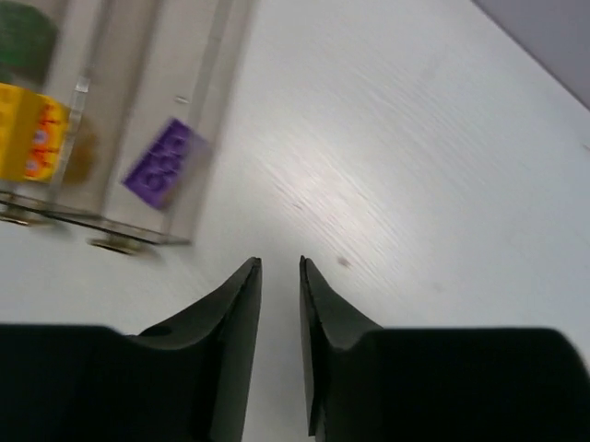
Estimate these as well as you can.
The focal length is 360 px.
If the small green studded plastic brick near 28,32 rolls and bumps the purple lego near 154,177, does the purple lego near 154,177 get pushed right or left as the camera sees it?
Right.

Sweeping the gripper from the image's right edge toward its left edge, which object does it meet first, the purple lego near 154,177 or the small green studded plastic brick near 28,32?
The purple lego.

